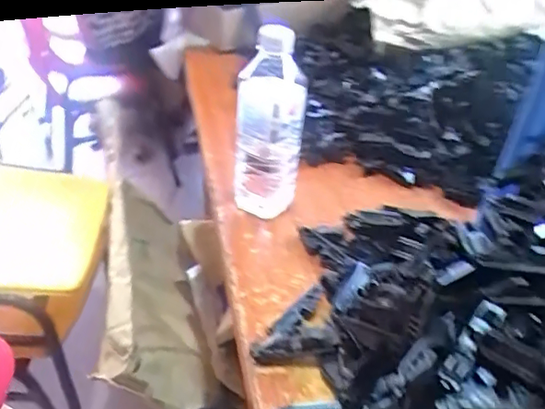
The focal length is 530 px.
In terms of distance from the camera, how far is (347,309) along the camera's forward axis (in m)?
0.46

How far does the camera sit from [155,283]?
3.701 ft

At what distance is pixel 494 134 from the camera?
72.7 centimetres

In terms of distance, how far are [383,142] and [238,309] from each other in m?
0.34

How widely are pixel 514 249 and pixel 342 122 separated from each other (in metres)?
0.41

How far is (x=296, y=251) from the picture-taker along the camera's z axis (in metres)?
0.58

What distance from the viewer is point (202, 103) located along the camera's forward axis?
830mm

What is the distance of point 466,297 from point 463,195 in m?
0.29

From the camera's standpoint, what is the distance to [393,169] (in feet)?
2.39

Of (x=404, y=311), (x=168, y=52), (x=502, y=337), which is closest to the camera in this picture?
(x=502, y=337)

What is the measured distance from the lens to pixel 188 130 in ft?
6.11

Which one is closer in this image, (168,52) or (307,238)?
(307,238)

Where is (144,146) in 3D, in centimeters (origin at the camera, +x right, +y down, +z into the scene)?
(-42.4, -19.2, 176.2)

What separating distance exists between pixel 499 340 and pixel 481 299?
4.6 cm

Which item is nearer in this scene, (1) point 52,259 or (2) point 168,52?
(1) point 52,259

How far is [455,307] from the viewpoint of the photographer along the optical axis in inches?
16.38

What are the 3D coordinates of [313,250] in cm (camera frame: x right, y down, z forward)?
(4.5, 5.0, 57.6)

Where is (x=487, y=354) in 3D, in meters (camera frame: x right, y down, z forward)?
(0.151, 0.105, 0.372)

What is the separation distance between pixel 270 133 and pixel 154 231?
0.83m

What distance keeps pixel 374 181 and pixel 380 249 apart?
0.15 metres

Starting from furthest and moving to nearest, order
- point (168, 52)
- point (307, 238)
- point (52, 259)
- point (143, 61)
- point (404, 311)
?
point (143, 61) → point (168, 52) → point (52, 259) → point (307, 238) → point (404, 311)

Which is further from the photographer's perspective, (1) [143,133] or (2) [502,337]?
(1) [143,133]

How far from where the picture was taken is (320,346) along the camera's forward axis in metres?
0.44
